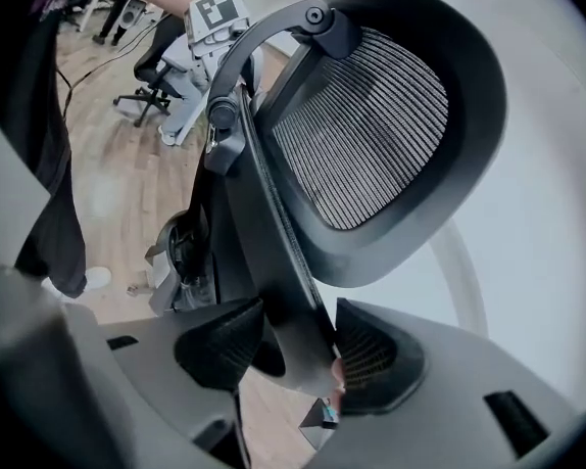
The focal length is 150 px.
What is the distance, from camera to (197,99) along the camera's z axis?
923mm

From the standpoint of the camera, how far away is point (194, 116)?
103.7 cm

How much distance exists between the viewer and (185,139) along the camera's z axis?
130.7 centimetres

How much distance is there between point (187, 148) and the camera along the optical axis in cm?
129.3

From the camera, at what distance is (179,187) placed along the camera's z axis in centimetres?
108.5

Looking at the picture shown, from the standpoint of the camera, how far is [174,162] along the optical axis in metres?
1.116
